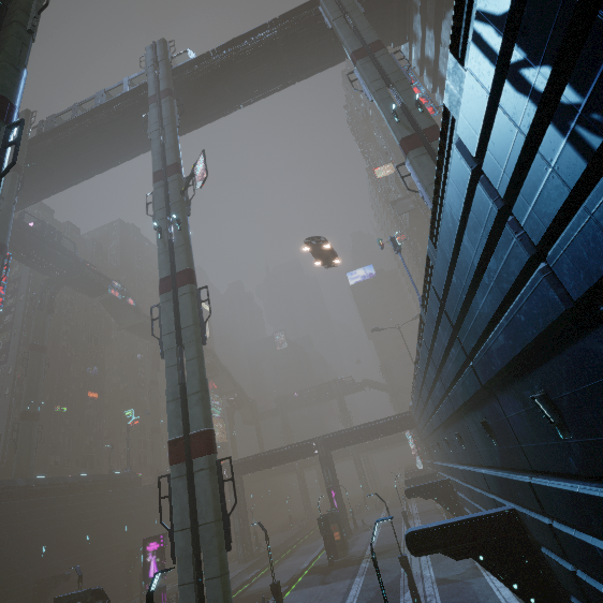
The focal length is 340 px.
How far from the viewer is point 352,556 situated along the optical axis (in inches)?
1302

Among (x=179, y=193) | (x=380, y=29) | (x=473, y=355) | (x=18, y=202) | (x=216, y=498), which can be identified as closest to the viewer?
(x=473, y=355)

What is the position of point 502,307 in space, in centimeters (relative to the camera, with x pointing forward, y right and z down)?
(695, 398, 12)

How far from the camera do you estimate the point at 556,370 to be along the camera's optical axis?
6109mm

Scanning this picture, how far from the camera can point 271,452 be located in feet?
155

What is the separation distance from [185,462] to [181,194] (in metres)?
16.0

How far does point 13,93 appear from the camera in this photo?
10.6m

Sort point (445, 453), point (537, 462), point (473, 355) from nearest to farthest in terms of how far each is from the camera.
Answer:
point (537, 462), point (473, 355), point (445, 453)

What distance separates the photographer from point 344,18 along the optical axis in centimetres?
2625

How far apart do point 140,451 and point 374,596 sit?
55335mm

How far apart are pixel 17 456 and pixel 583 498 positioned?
167 feet

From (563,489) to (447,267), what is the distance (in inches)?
212

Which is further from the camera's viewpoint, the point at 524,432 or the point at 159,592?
the point at 159,592

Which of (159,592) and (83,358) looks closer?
(159,592)

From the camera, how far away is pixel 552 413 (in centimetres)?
666

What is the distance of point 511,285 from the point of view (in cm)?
618

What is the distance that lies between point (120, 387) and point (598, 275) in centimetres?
7970

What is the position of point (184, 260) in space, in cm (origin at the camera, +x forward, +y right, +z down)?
(1983, -688, -239)

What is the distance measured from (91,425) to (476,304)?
64520 mm

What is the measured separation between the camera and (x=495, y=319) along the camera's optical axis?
7.53m

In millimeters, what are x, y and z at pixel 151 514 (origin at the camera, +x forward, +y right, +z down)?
(48648, -21714, 30797)

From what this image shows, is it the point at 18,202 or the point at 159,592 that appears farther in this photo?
the point at 18,202

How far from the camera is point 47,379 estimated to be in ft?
170
